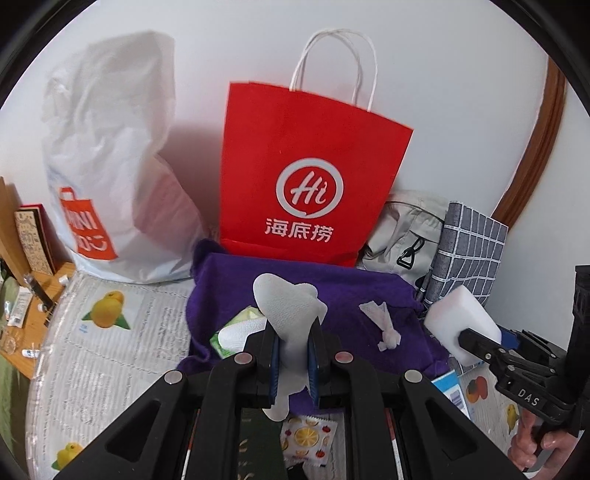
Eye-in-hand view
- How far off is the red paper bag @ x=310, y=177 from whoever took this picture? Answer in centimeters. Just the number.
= 26.6
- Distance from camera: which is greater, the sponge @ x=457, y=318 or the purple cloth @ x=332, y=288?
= purple cloth
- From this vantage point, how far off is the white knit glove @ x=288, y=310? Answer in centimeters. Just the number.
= 9.7
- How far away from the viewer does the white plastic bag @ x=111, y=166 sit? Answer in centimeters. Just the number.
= 15.0
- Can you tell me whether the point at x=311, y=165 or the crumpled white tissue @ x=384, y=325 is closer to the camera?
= point at x=311, y=165
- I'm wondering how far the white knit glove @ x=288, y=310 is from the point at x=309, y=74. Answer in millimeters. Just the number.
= 336
